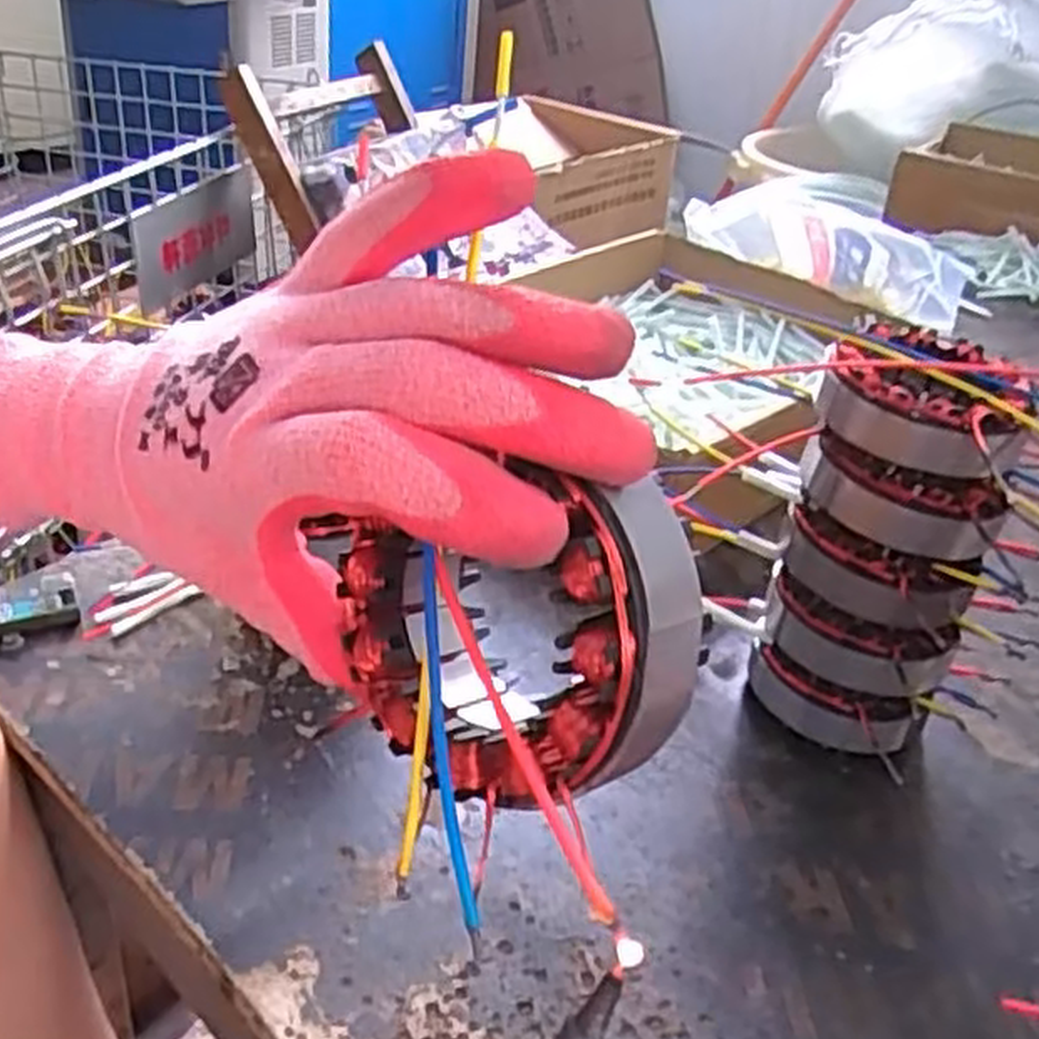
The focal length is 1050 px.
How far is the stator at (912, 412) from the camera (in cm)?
46.3
